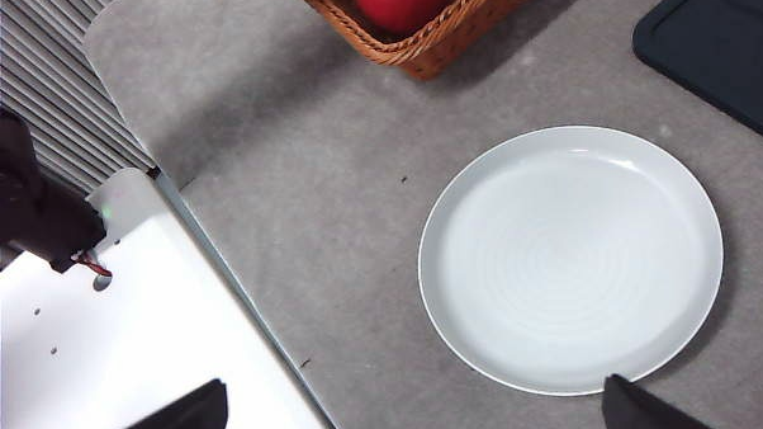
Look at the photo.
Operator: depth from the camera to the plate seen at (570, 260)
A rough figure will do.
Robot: 15 inches
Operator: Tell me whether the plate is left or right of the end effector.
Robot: right
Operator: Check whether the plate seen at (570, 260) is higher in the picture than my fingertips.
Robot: yes
